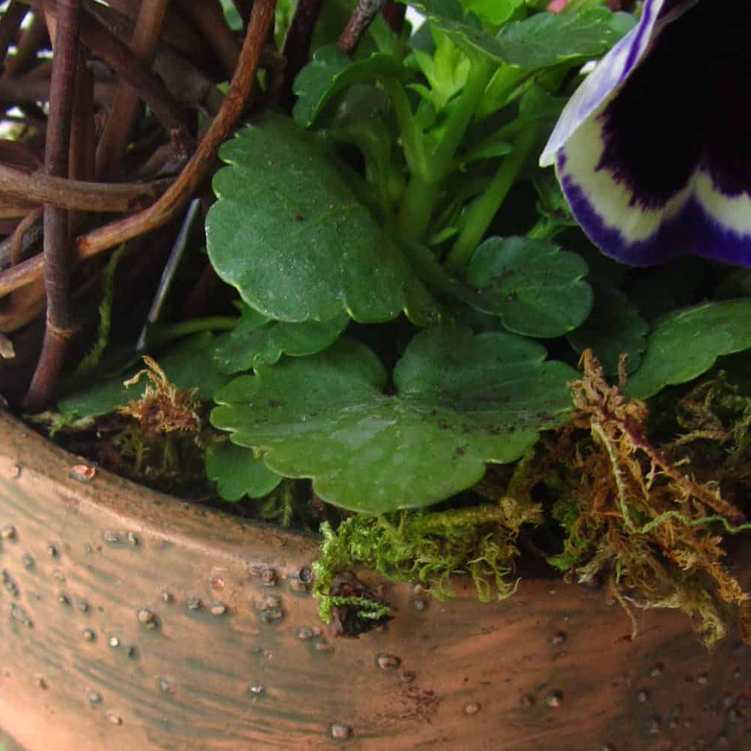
The estimate for the length of the round green leaf at (x=404, y=424) is 1.5 inches.
The z-distance from the camera to the ridged pot rim at (x=240, y=528) is 8.8 inches.
The picture puts the round green leaf at (x=404, y=424) at a depth of 8.4 inches.
